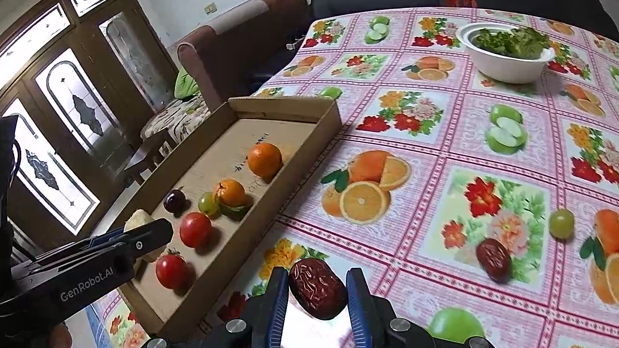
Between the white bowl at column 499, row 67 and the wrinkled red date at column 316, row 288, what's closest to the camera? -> wrinkled red date
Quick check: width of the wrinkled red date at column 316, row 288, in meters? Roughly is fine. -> 0.02
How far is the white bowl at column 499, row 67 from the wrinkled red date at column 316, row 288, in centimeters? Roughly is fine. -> 34
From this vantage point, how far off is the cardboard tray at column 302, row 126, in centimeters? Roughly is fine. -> 34
